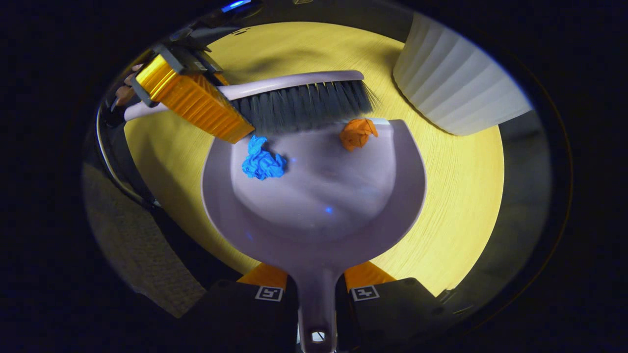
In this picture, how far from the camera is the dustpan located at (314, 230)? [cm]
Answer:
14.6 cm
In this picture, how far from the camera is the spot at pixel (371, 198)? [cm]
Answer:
15.4 cm
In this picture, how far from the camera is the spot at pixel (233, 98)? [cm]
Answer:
9.8 cm
